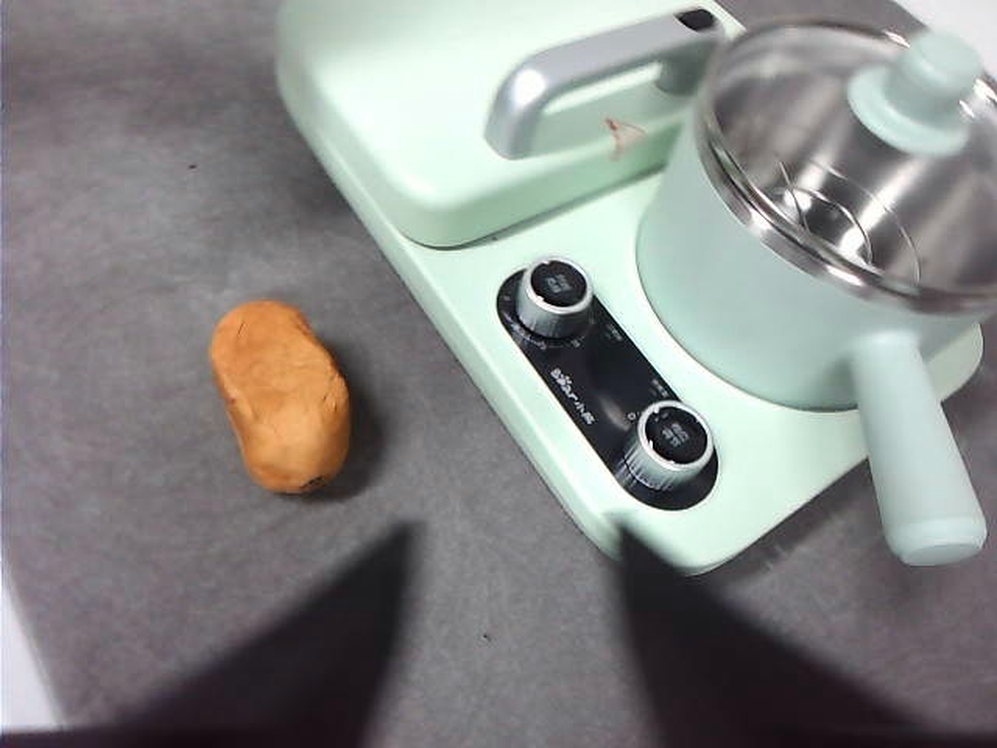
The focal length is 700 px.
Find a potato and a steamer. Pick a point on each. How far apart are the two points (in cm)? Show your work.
Potato: pixel (282, 395), depth ≈ 30.1 cm
Steamer: pixel (765, 295), depth ≈ 28.4 cm
Offset in the image plane ≈ 20.4 cm
Depth offset = 30.1 - 28.4 = 1.7 cm
Total distance = sqrt(offset in the image plane^2 + depth offset^2) = sqrt(20.4^2 + 1.7^2) = 20.5 cm
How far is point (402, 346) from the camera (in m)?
0.38
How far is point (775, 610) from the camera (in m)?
0.34
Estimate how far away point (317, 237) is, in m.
0.40
